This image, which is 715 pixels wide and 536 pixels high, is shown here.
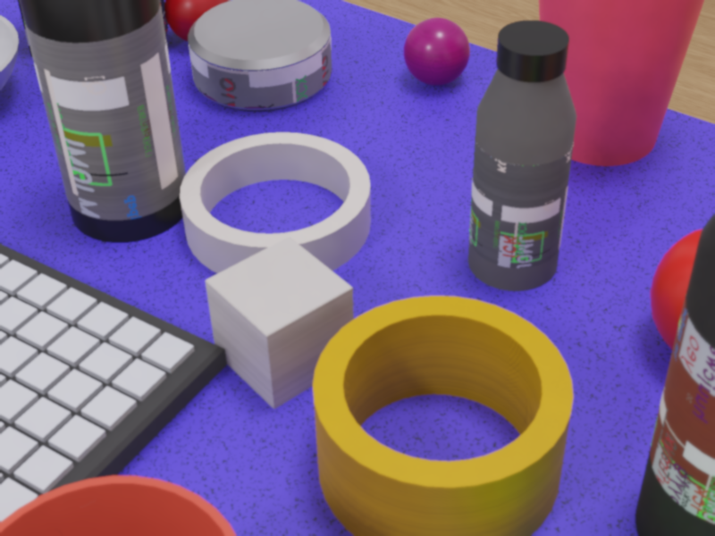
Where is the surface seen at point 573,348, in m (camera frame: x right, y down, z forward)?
(0.098, 0.037, 0.508)

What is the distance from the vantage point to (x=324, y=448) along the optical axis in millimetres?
422

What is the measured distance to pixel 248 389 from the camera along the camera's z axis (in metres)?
0.49

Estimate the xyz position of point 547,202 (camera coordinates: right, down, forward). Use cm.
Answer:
(8.6, -3.0, 50.5)

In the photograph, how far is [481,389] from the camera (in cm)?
47.8

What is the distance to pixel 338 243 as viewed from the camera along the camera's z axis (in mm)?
543

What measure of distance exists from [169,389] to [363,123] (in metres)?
0.23

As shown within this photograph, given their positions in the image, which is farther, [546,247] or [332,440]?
[546,247]

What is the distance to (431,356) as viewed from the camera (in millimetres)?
473

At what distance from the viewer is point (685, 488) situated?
387 mm

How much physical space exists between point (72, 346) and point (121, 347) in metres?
0.02

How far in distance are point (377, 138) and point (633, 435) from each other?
0.801ft

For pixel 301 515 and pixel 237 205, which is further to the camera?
pixel 237 205

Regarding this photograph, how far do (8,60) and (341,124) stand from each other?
195 millimetres

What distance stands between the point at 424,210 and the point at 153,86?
154 mm

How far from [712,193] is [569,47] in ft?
0.36

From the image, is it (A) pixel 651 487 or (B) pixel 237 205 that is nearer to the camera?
(A) pixel 651 487

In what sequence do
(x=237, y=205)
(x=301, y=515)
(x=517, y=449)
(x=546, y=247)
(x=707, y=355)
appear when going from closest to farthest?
(x=707, y=355), (x=517, y=449), (x=301, y=515), (x=546, y=247), (x=237, y=205)

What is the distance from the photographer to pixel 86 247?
569 millimetres

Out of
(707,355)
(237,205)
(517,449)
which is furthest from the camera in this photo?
(237,205)

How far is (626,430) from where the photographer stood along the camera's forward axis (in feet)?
1.54

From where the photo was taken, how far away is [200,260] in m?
0.56

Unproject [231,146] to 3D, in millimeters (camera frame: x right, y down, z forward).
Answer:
(-67, -64, 592)
